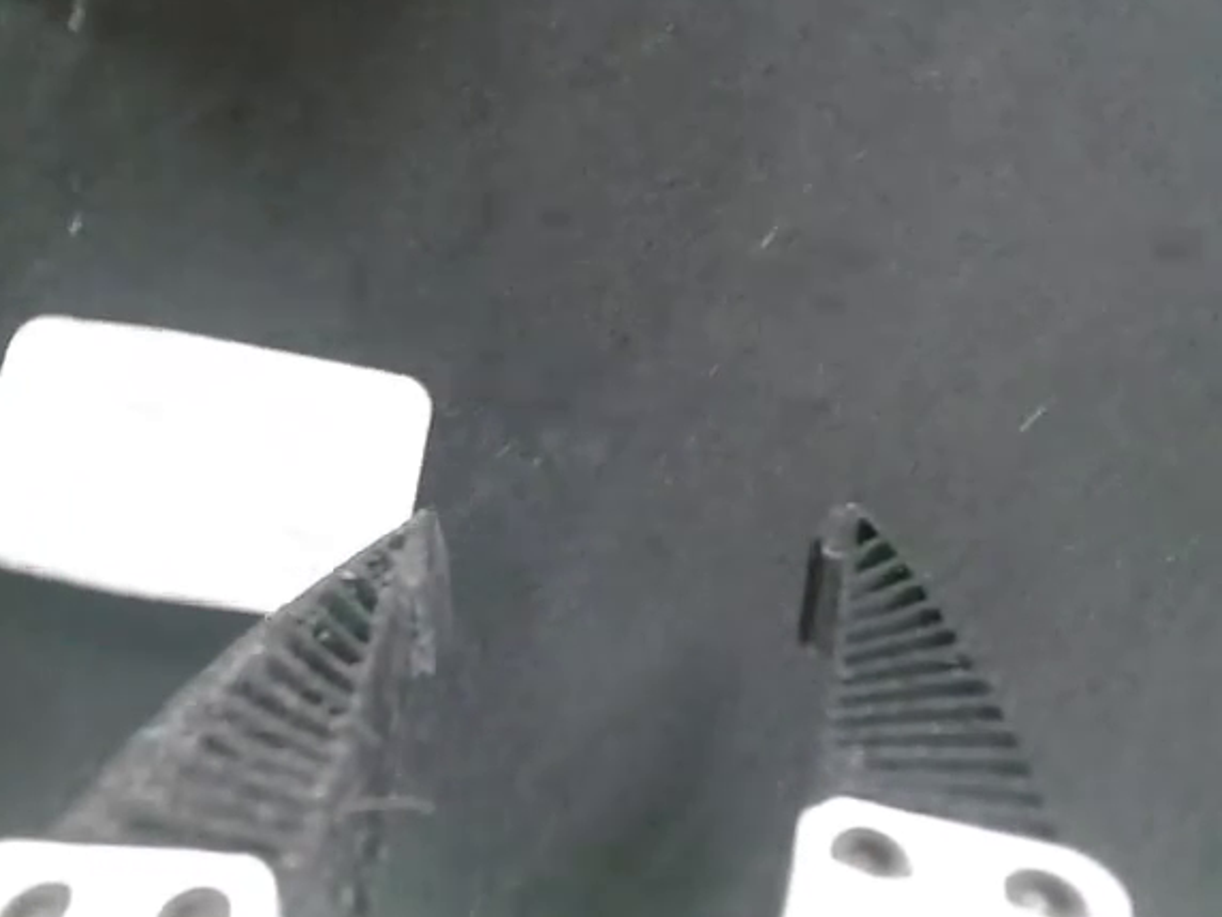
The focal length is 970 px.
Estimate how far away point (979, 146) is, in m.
0.16
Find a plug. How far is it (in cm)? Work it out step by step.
Location: (186, 464)
Edge pixels: (107, 590), (157, 329)
Apparent size = √((157 − 107)² + (590 − 329)²) = 266 px
Physical size ≈ 3.4 cm
Distance from the camera = focal length × physical size / apparent size = 970 × 3.4 / 266 = 12.4 cm
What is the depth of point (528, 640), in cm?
14.4
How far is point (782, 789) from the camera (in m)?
0.15
